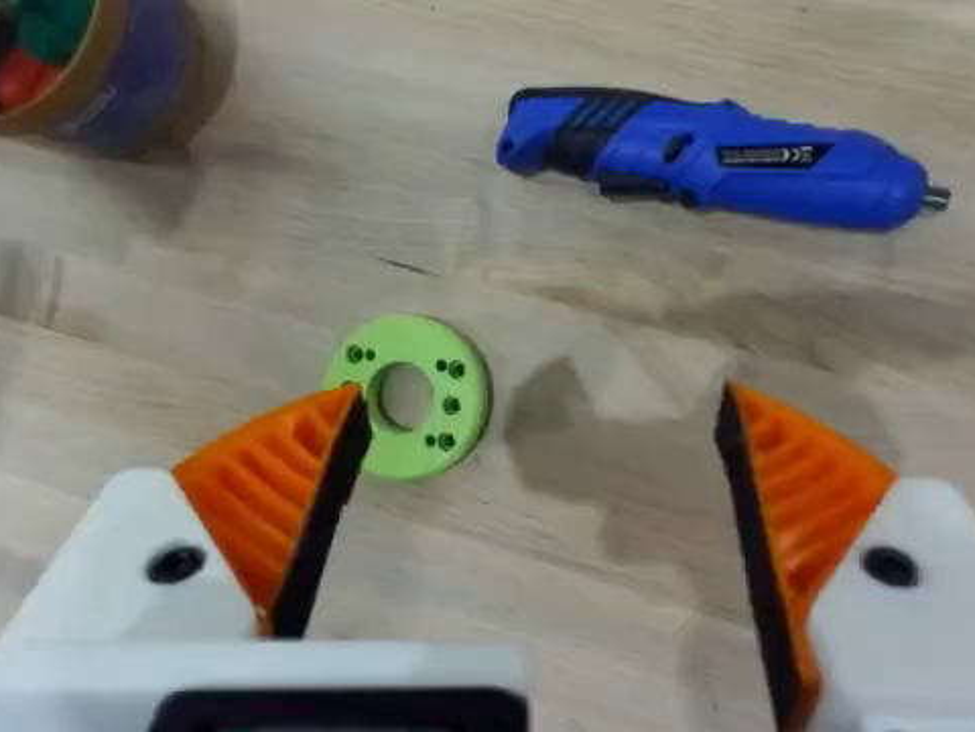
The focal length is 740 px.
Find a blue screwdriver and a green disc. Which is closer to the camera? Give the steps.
Blue screwdriver: at (661, 149), depth ≈ 33.5 cm
Green disc: at (417, 342), depth ≈ 39.7 cm
Compare the depths: 33.5 < 39.7
Closer: blue screwdriver
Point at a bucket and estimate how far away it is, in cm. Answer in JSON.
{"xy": [106, 108], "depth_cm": 37.8}
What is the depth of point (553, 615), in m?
0.401
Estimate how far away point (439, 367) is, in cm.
39.8
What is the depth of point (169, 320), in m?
0.445
